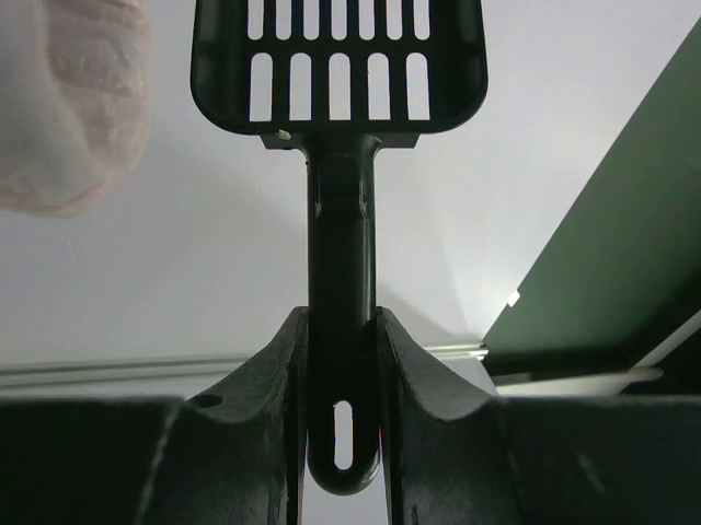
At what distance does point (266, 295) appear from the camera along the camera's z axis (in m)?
0.69

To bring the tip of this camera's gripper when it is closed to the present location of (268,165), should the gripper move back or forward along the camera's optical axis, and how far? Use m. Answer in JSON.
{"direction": "forward", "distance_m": 0.386}

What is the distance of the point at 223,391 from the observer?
80mm

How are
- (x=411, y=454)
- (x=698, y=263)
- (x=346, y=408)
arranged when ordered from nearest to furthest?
1. (x=411, y=454)
2. (x=346, y=408)
3. (x=698, y=263)

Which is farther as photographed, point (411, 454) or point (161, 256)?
point (161, 256)

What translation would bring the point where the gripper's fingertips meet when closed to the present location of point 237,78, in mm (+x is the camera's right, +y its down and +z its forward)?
(-37, -83, 0)

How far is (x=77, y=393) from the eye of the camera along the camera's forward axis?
65.6 centimetres

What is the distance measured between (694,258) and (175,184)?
1.48 m

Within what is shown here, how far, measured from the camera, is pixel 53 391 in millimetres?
645

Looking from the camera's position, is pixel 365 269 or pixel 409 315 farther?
pixel 409 315

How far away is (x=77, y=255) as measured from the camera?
54.1 cm

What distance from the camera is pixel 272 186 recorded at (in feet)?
1.82

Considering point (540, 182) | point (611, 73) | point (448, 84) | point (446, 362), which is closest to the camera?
point (448, 84)

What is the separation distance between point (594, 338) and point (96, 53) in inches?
64.49

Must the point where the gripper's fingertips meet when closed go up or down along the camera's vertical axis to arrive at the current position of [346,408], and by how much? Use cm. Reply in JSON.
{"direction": "down", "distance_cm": 2.5}

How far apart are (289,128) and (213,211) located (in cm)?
44.7

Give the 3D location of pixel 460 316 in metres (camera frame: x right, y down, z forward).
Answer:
(0.229, 0.109, 0.874)

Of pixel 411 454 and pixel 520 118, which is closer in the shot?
pixel 411 454

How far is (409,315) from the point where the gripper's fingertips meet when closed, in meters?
0.69

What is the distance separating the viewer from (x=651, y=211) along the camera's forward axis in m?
1.09

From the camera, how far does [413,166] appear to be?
1.941 ft

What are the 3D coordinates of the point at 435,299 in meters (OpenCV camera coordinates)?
(0.164, 0.068, 0.810)

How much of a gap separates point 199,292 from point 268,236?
14.1cm

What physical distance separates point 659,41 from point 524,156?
0.707 ft

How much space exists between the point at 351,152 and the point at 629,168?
3.477 feet

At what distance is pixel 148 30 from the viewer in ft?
0.85

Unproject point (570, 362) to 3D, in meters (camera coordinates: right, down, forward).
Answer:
(0.810, 0.364, 1.554)
